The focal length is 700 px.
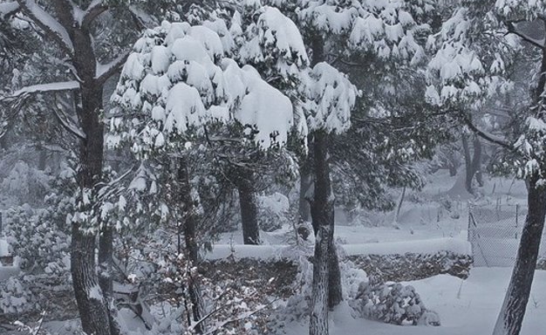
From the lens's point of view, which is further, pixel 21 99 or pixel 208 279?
pixel 21 99

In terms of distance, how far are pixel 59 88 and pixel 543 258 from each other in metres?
17.1

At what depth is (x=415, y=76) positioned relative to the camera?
49.2 feet

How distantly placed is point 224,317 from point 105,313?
171 inches

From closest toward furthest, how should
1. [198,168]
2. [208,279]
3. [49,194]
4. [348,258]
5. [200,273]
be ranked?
[208,279]
[200,273]
[198,168]
[49,194]
[348,258]

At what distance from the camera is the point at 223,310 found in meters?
7.76

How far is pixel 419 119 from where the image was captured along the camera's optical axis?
484 inches

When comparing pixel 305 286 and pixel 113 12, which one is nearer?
pixel 113 12

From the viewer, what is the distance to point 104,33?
600 inches

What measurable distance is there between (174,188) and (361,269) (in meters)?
12.5

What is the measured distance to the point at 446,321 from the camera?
52.2ft

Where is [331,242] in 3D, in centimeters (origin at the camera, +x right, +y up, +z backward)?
(122, -156, -1476)

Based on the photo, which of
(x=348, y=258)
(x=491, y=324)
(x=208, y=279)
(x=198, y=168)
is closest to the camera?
(x=208, y=279)

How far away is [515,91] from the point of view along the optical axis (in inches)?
1466

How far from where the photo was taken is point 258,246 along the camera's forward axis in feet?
71.4

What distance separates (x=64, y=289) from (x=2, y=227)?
10.3m

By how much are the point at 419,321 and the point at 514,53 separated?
6.74 metres

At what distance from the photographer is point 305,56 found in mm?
10659

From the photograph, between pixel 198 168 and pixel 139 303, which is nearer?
pixel 198 168

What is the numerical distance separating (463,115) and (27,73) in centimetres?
945

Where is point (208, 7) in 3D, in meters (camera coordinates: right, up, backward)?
(-1.03, 2.60, -11.38)

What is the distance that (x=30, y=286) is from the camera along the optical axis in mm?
18940

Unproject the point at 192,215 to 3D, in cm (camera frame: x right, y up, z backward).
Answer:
(-119, -71, -1052)
